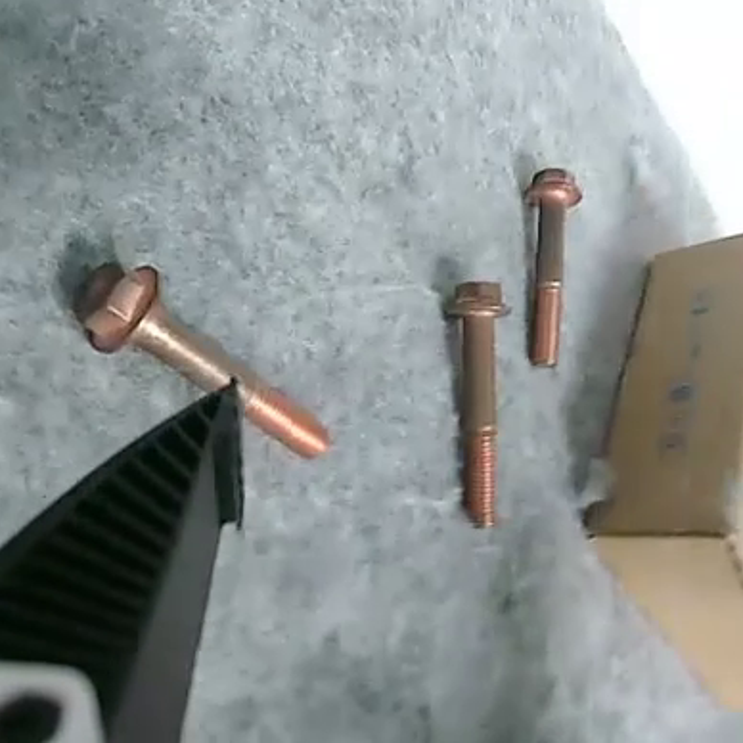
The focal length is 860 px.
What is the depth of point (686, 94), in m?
0.443
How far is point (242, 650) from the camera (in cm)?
19.0
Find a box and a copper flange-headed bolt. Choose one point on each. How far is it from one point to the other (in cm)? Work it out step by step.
Box: at (736, 389), depth ≈ 30.7 cm
Copper flange-headed bolt: at (475, 303), depth ≈ 26.5 cm
Difference in the image plane ≈ 10.5 cm
Depth difference = 30.7 - 26.5 = 4.2 cm
Total distance = √(difference in the image plane² + depth difference²) = √(10.5² + 4.2²) = 11.3 cm
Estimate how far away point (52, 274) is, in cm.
17.9
